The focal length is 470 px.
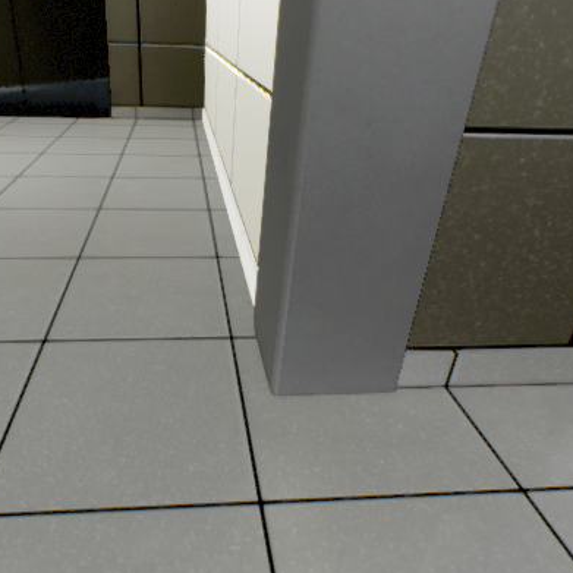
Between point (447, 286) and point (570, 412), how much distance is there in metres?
0.43

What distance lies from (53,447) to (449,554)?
2.42 ft

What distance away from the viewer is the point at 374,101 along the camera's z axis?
2.70ft

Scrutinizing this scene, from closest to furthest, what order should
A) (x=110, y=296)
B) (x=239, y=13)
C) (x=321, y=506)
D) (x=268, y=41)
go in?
1. (x=321, y=506)
2. (x=268, y=41)
3. (x=110, y=296)
4. (x=239, y=13)

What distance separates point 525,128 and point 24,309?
1.31 m

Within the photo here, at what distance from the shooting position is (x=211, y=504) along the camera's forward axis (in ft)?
2.78

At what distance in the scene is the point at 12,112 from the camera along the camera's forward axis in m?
3.78

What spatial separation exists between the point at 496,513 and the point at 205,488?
1.72 feet

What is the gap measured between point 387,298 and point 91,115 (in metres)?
3.79

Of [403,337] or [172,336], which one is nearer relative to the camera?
[403,337]

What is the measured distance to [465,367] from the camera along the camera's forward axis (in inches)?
47.3

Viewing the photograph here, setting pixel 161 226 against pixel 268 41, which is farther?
pixel 161 226

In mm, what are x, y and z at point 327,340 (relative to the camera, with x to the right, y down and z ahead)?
(82, 116, 1062)

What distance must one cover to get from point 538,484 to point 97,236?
61.1 inches

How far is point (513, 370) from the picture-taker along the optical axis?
48.7 inches

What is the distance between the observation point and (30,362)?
1094 millimetres

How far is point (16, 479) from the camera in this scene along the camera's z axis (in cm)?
82

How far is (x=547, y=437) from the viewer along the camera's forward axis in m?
1.12

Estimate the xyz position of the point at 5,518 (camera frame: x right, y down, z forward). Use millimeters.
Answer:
(-483, 396, 759)

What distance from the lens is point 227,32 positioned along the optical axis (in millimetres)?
2171

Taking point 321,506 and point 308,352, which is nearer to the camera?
point 321,506

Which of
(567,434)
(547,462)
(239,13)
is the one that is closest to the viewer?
(547,462)

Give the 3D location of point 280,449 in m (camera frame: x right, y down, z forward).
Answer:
(-0.02, 0.33, 0.98)
